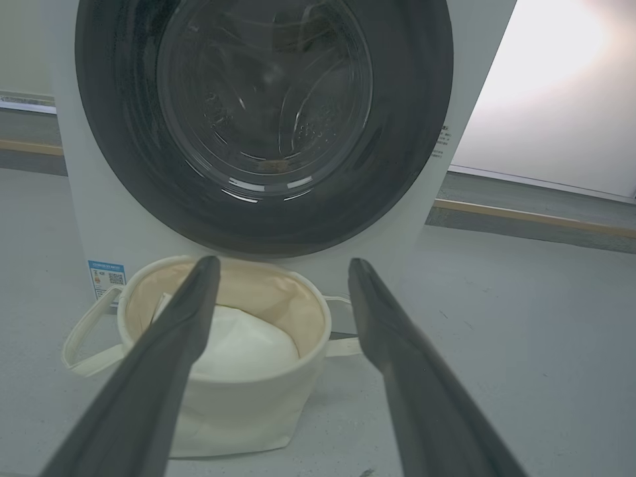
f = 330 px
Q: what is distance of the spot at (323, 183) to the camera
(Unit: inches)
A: About 20 in
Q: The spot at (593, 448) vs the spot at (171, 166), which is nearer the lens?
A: The spot at (171, 166)
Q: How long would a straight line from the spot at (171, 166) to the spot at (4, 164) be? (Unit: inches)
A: About 47 in
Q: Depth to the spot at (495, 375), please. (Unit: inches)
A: About 30 in
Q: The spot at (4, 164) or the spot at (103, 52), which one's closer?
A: The spot at (103, 52)
